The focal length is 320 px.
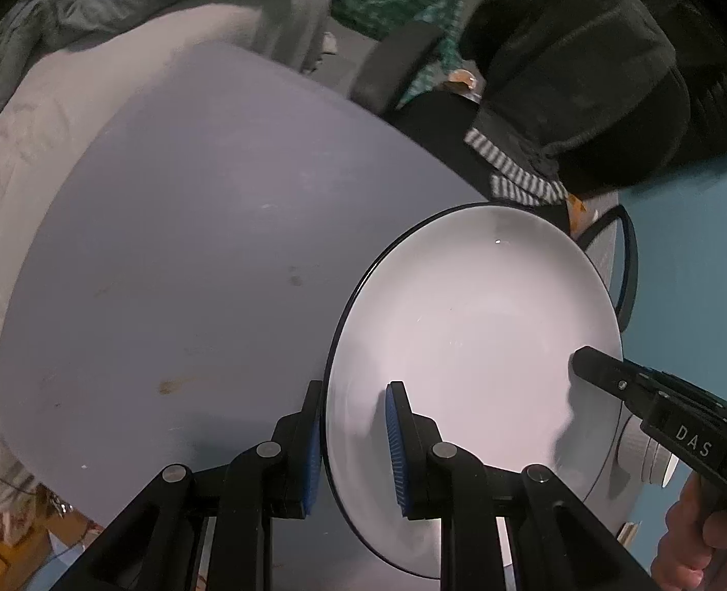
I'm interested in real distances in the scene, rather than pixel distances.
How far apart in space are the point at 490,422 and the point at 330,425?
0.083 m

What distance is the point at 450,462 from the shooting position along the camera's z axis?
0.230 feet

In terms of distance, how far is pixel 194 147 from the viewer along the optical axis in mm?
168

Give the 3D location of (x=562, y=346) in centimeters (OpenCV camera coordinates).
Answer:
(11.1, 2.7, 14.8)

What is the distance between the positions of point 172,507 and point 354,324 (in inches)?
3.29

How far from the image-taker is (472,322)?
138 mm

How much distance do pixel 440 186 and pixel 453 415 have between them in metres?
0.168

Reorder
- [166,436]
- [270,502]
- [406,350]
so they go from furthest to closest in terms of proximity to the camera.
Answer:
[166,436]
[406,350]
[270,502]

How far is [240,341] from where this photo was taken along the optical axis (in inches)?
6.78

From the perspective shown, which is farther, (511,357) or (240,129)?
(240,129)

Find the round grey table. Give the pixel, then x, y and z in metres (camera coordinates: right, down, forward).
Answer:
[176, 270], at (-0.110, -0.016, 0.162)

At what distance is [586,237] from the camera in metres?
0.563

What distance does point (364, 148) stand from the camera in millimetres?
208

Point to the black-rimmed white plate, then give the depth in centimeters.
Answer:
(474, 352), 13.7 centimeters

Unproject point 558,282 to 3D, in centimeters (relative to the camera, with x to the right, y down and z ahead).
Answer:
(10.3, -0.8, 14.3)

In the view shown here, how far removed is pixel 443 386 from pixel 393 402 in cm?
3.8

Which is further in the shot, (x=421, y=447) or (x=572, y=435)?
(x=572, y=435)

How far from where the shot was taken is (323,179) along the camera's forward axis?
196mm

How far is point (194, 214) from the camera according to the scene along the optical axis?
167 mm
